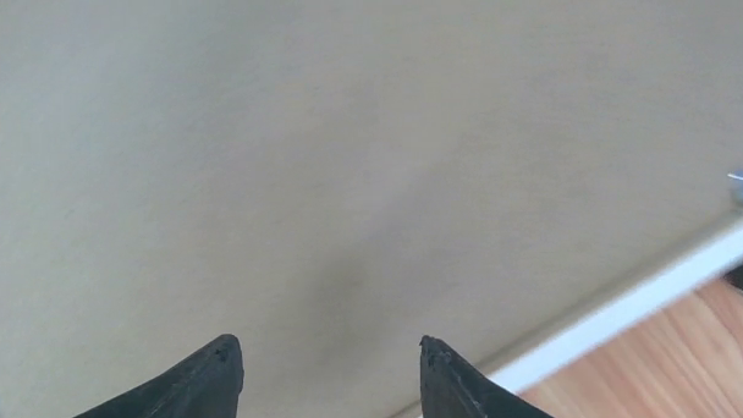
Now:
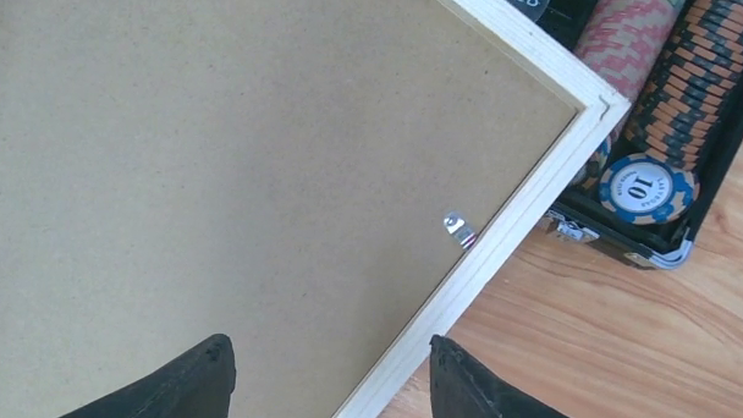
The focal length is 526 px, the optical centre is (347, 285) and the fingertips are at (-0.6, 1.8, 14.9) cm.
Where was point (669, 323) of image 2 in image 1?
[727, 352]
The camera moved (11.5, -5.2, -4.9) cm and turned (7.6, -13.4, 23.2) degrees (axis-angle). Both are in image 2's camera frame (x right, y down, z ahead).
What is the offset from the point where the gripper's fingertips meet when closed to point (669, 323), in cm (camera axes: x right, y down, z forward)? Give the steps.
Match in image 1: (727, 352)
Lens distortion: small
With the camera's turn undone = (727, 352) rotated by (-7.6, 13.4, -23.2) degrees = (968, 222)
Disparity in x = 968 - 669 = 299 px
Pixels from centre = 968 - 347 = 621 px
Depth = (focal length × move right - pixels from centre × move ahead) / disparity = (526 × 11.5 - 621 × (-4.9)) / 299 = (6049 - (-3042.9)) / 299 = 9091.9 / 299 = 30.4 cm
Right of the camera ≈ 18.8 cm
Down from the camera ≈ 2.2 cm
From the fingertips = (right, down, depth) - fingertips = (18.8, 2.2, 30.4) - (-0.6, 1.8, 14.9) = (19.4, 0.4, 15.5) cm
Between the fingers? no
